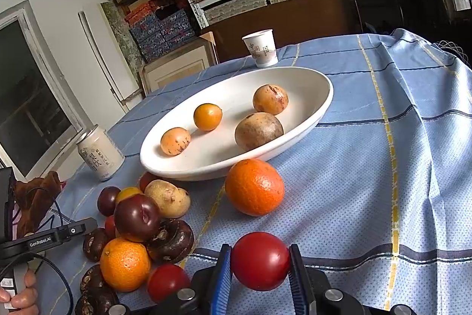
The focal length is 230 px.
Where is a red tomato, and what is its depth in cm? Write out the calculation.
Pixel: (260, 262)
Endpoints: (260, 231), (260, 290)
Size in the image = 290 - 231 = 59 px
True size: about 3.0 cm
Depth = focal length * true size / size in the image = 230 * 3.0 / 59 = 11.7 cm
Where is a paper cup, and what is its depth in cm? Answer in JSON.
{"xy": [260, 43], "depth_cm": 44.3}
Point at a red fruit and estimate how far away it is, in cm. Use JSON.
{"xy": [105, 203], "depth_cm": 23.8}
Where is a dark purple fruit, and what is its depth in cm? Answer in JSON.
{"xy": [172, 242], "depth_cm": 16.7}
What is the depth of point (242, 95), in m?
0.355
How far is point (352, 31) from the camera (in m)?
0.947
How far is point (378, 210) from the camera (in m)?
0.148
